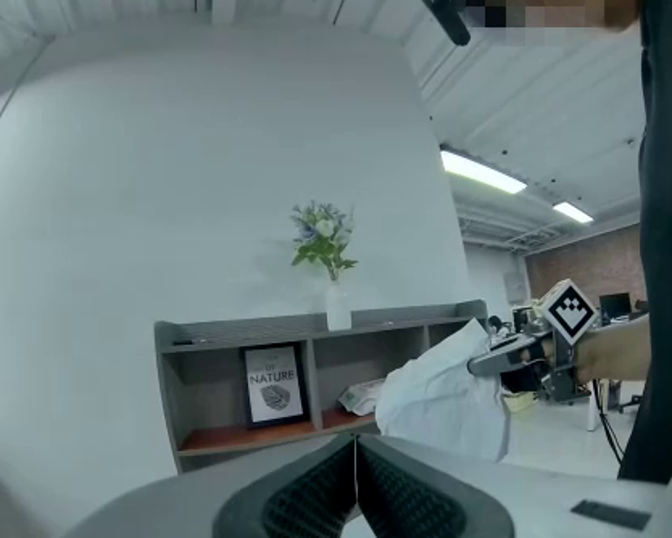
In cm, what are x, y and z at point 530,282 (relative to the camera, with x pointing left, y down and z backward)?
(-451.9, 14.2, -469.6)

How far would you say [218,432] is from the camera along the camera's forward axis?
0.458m

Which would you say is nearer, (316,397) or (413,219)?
(316,397)

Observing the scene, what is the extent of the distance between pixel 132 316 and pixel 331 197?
643 mm

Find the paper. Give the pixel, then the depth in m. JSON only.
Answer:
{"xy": [445, 390], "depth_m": 0.317}

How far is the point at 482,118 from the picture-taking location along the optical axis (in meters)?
1.920

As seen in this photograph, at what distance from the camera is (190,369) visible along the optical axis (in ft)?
1.692

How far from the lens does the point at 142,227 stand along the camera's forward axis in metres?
0.577

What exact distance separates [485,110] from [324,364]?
2483mm

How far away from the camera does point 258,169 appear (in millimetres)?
723

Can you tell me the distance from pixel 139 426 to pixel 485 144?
10.589 ft

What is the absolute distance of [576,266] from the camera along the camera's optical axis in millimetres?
3770

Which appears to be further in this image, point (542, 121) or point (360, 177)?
point (542, 121)

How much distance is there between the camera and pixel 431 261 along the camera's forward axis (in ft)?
2.701

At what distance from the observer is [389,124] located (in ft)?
3.190

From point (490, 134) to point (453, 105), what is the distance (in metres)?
0.618

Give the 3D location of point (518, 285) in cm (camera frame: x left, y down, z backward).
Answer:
(-398.2, 22.7, -453.4)

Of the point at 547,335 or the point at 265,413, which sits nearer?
the point at 547,335
